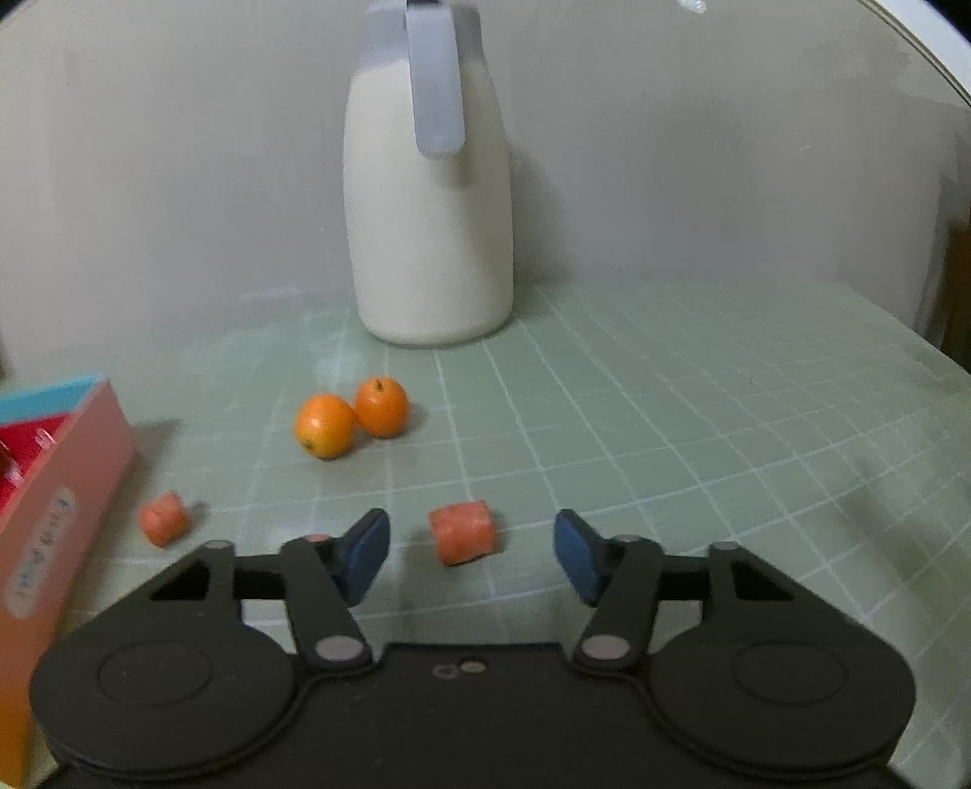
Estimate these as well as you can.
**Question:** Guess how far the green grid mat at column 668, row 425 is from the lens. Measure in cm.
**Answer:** 24.0 cm

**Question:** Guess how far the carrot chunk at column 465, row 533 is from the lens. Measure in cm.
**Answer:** 16.2 cm

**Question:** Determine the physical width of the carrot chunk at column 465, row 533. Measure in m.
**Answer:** 0.024 m

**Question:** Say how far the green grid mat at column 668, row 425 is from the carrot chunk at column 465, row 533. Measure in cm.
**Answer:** 14.1 cm

